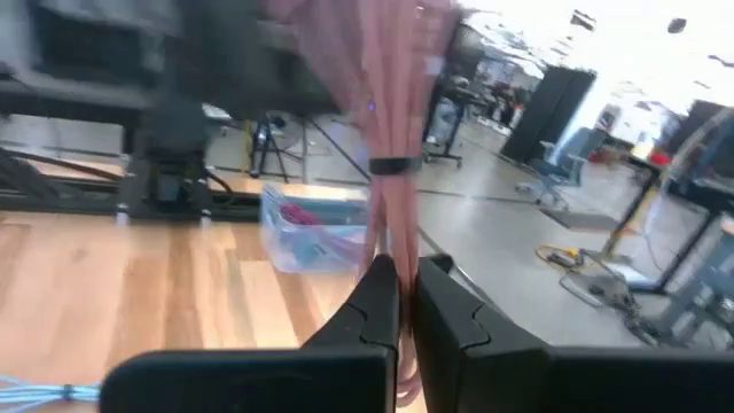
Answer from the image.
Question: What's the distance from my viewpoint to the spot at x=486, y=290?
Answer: 95.4 in

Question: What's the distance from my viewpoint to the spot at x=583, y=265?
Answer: 122.9 in

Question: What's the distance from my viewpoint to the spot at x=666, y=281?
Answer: 109.3 in

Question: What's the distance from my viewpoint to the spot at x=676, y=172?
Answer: 99.3 in

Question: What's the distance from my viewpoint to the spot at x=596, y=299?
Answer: 106.0 in

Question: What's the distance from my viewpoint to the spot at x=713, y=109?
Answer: 96.8 in

